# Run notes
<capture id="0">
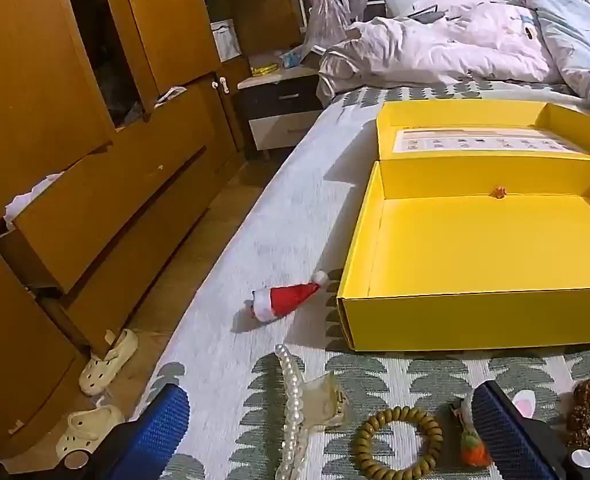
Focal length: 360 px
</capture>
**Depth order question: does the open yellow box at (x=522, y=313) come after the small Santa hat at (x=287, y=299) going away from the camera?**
no

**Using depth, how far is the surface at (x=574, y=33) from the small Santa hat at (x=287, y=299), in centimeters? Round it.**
120

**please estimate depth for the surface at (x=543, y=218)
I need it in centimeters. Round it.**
34

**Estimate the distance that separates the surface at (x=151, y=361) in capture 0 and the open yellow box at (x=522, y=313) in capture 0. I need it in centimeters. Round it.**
96

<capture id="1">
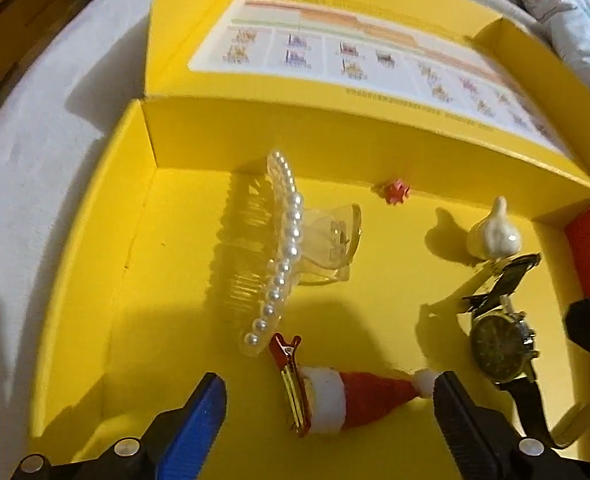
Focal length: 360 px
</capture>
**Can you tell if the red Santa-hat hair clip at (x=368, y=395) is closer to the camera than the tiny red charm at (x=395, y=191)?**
yes

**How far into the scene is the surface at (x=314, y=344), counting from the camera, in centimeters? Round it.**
17

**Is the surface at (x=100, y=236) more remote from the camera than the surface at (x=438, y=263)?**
no

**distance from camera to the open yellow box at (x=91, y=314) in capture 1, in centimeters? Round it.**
14

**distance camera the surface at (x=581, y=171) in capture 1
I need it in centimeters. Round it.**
21

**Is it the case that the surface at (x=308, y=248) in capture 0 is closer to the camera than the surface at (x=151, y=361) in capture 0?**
yes

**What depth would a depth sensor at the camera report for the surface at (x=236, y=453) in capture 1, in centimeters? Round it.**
14

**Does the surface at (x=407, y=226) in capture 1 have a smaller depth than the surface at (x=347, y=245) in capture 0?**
yes

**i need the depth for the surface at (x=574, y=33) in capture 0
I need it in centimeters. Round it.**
71

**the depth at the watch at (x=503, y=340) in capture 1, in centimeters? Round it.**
15

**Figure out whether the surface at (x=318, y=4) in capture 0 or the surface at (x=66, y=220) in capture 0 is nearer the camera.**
surface at (x=66, y=220) in capture 0

